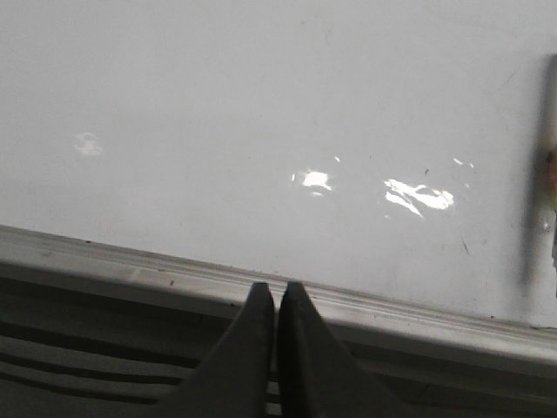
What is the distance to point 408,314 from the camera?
23.3 cm

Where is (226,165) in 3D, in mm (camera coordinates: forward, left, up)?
(227, 28, 14)

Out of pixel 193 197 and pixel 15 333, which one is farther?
pixel 15 333

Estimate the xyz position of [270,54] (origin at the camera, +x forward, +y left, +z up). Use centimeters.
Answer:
(22.2, 0.4, 7.1)

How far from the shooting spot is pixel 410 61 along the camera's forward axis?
0.22 m

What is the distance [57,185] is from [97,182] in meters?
0.02

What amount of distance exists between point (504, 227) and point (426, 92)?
0.270 feet

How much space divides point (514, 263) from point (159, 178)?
7.64 inches

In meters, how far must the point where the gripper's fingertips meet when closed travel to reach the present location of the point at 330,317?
0.12

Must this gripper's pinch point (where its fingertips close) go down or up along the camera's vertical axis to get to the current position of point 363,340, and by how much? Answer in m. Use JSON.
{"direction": "down", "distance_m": 0.047}

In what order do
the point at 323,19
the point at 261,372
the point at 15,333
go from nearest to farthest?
1. the point at 261,372
2. the point at 323,19
3. the point at 15,333

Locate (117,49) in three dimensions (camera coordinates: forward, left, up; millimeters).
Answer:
(223, 83, 73)

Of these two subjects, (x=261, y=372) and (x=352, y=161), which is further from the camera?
(x=352, y=161)

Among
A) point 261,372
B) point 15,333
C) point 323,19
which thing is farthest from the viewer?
point 15,333

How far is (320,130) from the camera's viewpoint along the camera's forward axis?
8.87 inches

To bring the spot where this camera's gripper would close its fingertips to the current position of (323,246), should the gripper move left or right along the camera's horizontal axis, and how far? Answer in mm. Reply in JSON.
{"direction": "right", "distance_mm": 24}

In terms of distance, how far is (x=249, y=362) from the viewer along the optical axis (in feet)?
0.24

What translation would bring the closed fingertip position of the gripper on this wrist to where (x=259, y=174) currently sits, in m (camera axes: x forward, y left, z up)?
(0.111, 0.010, 0.042)

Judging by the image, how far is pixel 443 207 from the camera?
0.748 feet

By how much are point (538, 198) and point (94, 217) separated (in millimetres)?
234

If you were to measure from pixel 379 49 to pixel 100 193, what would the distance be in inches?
6.46

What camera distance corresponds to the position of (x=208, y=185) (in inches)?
8.99

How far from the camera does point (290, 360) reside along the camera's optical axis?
90 millimetres

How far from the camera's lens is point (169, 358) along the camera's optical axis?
34.9 cm

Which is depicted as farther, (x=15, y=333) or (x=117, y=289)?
(x=15, y=333)

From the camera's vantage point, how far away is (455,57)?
0.22 meters

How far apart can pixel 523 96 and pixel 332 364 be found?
0.20 m
